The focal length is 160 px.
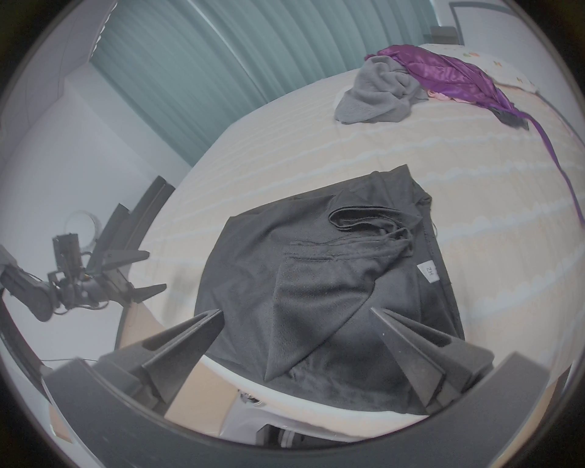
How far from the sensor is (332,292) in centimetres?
13.3

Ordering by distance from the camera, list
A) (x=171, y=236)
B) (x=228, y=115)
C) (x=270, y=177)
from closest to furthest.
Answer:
(x=270, y=177) < (x=171, y=236) < (x=228, y=115)

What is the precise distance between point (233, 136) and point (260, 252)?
35.16 inches

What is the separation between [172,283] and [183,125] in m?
2.21

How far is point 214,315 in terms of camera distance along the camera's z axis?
79mm

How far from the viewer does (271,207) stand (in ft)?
0.74

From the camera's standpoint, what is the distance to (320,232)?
173 mm

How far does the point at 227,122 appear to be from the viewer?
4.810 feet

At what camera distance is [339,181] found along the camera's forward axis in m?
0.22

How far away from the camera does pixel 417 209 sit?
14.0 cm

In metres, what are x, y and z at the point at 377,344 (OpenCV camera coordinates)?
(0.065, 0.084, 0.097)

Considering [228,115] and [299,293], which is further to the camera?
[228,115]

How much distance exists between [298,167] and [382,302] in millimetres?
259

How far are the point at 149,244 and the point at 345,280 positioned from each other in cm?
79.1

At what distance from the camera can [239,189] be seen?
1.163 feet

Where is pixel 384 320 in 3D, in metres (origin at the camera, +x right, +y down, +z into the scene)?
(0.049, 0.045, 0.070)

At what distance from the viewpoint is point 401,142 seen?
0.20 meters

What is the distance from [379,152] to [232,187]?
0.34 metres

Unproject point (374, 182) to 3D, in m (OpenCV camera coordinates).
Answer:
(0.096, -0.061, 0.168)

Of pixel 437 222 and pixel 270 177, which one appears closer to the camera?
pixel 437 222

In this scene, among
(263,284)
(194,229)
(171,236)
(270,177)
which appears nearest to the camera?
(263,284)

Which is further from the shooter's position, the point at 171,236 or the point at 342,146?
the point at 171,236

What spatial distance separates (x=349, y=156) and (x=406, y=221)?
0.15 metres
